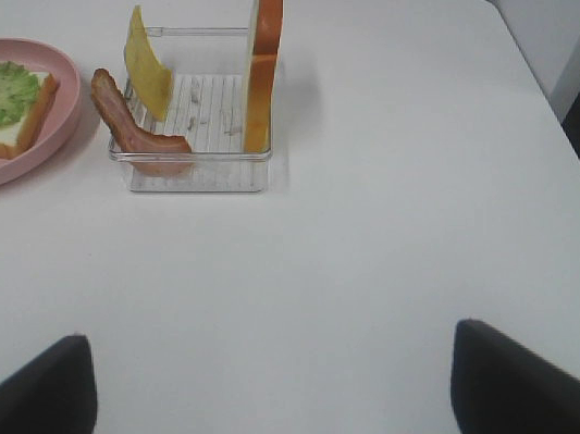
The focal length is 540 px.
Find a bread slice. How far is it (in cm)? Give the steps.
Location: (267, 14)
Edge pixels: (246, 65), (274, 68)
Span in the image = √((274 − 246)² + (68 − 65)²) = 28 px
Actual span ≈ 2.2 cm
Distance from the camera = focal length × actual span / span in the image = 540 × 2.2 / 28 = 42.4 cm
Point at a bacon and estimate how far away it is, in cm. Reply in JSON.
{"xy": [131, 137], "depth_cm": 45.3}
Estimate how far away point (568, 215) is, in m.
0.46
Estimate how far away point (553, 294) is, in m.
0.41
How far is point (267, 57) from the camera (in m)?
0.42
